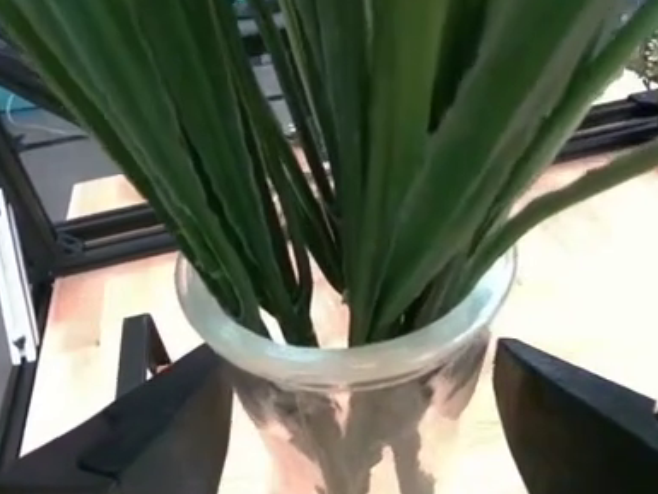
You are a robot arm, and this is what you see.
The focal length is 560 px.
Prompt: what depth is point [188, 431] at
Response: It's about 7.6cm away.

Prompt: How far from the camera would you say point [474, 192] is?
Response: Somewhere near 6.7cm.

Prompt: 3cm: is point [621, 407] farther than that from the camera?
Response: yep

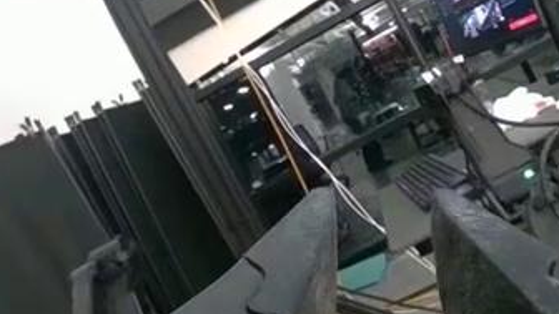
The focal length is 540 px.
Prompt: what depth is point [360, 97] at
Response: It's about 366.1cm away.

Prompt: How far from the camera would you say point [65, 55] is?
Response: Somewhere near 311.2cm.

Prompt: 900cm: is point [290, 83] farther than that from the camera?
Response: nope

